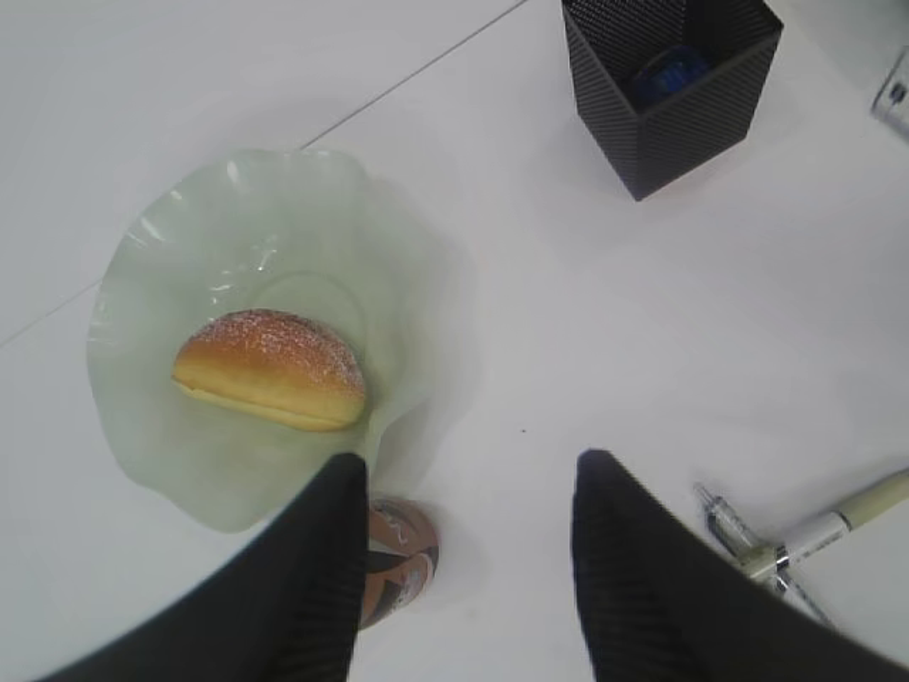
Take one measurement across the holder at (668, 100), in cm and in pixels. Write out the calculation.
True size ≈ 9.6 cm
Edges: (575, 100), (759, 100)
Size in the image = 759 - 575 = 184 px
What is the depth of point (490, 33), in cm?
45.8
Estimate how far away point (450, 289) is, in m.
0.429
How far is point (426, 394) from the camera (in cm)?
41.8
